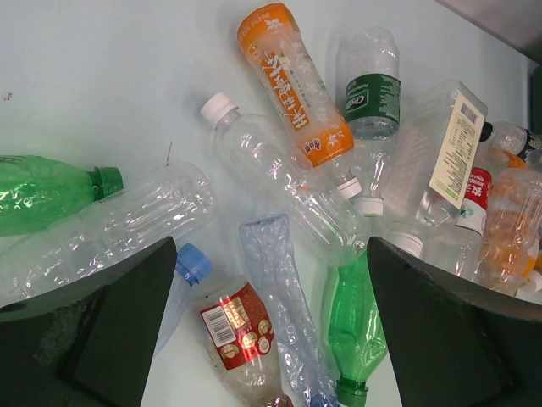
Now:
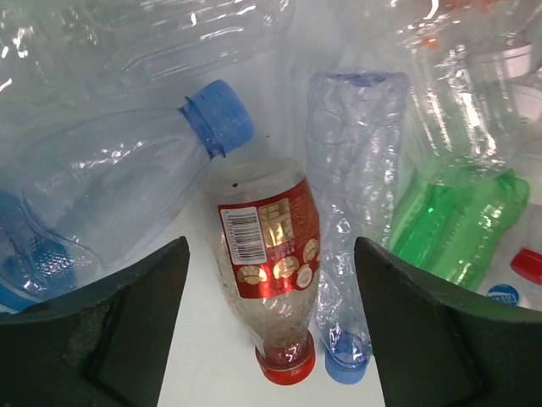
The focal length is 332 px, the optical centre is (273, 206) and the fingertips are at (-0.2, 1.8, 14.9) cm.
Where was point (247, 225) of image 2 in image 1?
[219, 318]
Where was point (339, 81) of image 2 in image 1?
[250, 227]
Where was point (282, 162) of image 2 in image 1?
[233, 278]
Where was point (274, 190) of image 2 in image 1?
[230, 293]
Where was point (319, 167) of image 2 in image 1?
[256, 275]
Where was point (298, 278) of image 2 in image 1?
[259, 346]
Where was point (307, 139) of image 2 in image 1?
[247, 261]
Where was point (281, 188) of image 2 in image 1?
[234, 291]
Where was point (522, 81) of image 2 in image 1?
[361, 195]
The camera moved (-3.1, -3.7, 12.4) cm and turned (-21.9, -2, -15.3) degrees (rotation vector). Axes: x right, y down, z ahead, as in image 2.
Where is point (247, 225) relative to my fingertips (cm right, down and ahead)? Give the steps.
In image 1: (219, 318)
Lens distortion: small
With the camera's turn undone = (219, 318) rotated by (21.9, 2, 15.3) degrees = (223, 173)
Disparity in y = 173 - 225 = -52 px
Pixels from centre = 173 - 206 = -33 px
Depth = (focal length × move down - pixels from centre × move ahead) / disparity = (332 × (-3.7) - (-33) × 12.4) / (-52) = (-1228.4 - (-409.2)) / (-52) = -819.2 / (-52) = 15.8 cm
Right of the camera = (x - centre x) × depth / focal length = (247 - 273) × 15.8 / 332 = -1.2 cm
Down from the camera = (y - centre y) × depth / focal length = (225 - 206) × 15.8 / 332 = 0.9 cm
Offset = (right, down, depth) - fingertips = (-1.2, 0.9, 15.8) - (-0.2, 1.8, 14.9) = (-1.0, -0.9, 0.9) cm
Between the fingers? maybe
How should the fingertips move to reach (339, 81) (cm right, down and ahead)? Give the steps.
In image 1: (250, 227)
Lens distortion: small
With the camera's turn undone = (250, 227) rotated by (21.9, 2, 15.3) degrees = (273, 92)
Disparity in x = 273 - 339 = -66 px
Pixels from centre = 273 - 273 = 0 px
Depth = (focal length × move right - pixels from centre × move ahead) / disparity = (332 × (-3.1) - 0 × 12.4) / (-66) = (-1029.2 - 0) / (-66) = -1029.2 / (-66) = 15.6 cm
Right of the camera = (x - centre x) × depth / focal length = (339 - 273) × 15.6 / 332 = 3.1 cm
Down from the camera = (y - centre y) × depth / focal length = (81 - 206) × 15.6 / 332 = -5.9 cm
Offset = (right, down, depth) - fingertips = (3.1, -5.9, 15.6) - (-0.2, 1.8, 14.9) = (3.3, -7.7, 0.7) cm
Between the fingers? no
